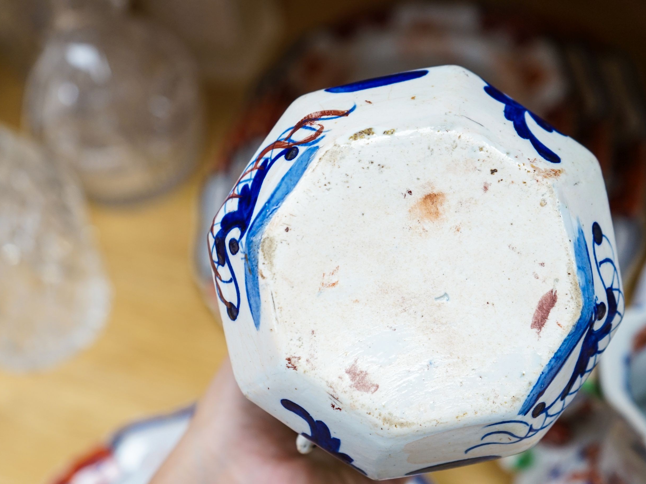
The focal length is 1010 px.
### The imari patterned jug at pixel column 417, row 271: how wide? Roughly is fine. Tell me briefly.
About 12 cm across.

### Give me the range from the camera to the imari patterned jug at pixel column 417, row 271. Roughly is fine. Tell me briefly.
Somewhere near 29 cm.

